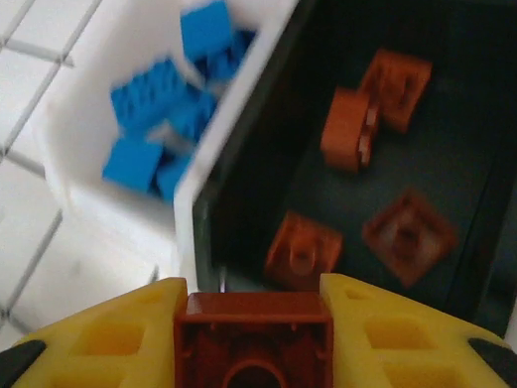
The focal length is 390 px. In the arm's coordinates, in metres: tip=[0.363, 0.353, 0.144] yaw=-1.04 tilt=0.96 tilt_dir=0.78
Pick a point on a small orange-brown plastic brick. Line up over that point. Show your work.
Small orange-brown plastic brick: pixel (253, 333)
Spot straight below the gripper: (251, 298)
Offset right in the image ≈ 0.004 m
Offset up in the image ≈ -0.008 m
Image right, in the arm's axes = (cos(yaw), sin(yaw)) = (cos(-1.04), sin(-1.04)) = (0.506, -0.862)
Image up, in the arm's axes = (-sin(yaw), cos(yaw)) = (0.862, 0.506)
Move = offset right * image right + offset up * image up = 0.004 * (0.506, -0.862) + (-0.008) * (0.862, 0.506) = (-0.005, -0.007) m
Target = tip + move = (0.363, 0.353) + (-0.005, -0.007) = (0.358, 0.346) m
Distance to move = sqrt((-0.005)^2 + (-0.007)^2) = 0.009 m
Lined up before moving (within 0.02 m)? 0.009 < 0.02, so yes
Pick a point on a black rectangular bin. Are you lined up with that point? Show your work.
Black rectangular bin: pixel (481, 41)
Spot straight below the gripper: (251, 298)
Offset right in the image ≈ 0.090 m
Offset up in the image ≈ 0.118 m
Image right, in the arm's axes = (cos(yaw), sin(yaw)) = (cos(-1.04), sin(-1.04)) = (0.506, -0.862)
Image up, in the arm's axes = (-sin(yaw), cos(yaw)) = (0.862, 0.506)
Move = offset right * image right + offset up * image up = 0.090 * (0.506, -0.862) + 0.118 * (0.862, 0.506) = (0.147, -0.018) m
Target = tip + move = (0.363, 0.353) + (0.147, -0.018) = (0.510, 0.335) m
Distance to move = sqrt(0.147^2 + (-0.018)^2) = 0.148 m
Lined up (within 0.02 m)? 0.148 >= 0.02, so no
